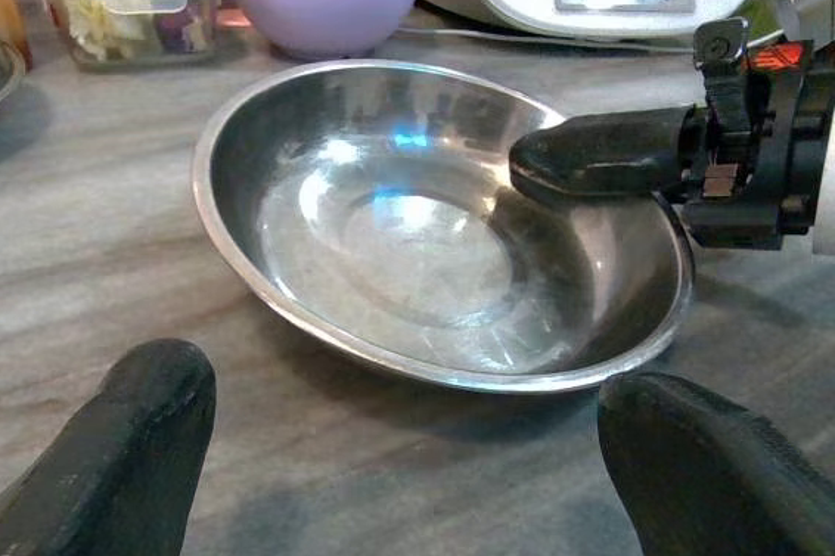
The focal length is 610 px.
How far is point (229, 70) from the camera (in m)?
0.34
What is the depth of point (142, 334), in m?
0.18
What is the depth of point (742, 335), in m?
0.19
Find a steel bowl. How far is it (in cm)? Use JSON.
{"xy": [357, 198], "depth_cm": 23.7}
